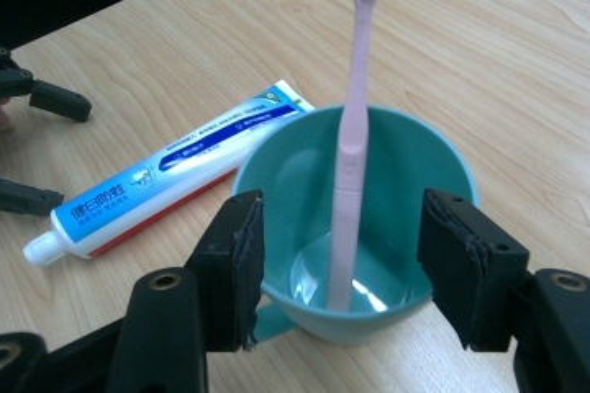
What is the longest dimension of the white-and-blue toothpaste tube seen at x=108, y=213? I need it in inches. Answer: 8.3 inches
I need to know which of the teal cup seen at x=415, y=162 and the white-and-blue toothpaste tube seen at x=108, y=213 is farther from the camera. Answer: the white-and-blue toothpaste tube
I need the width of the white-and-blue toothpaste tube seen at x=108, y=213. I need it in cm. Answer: 3.6 centimeters
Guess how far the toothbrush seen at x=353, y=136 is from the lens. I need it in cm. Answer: 14.3 centimeters
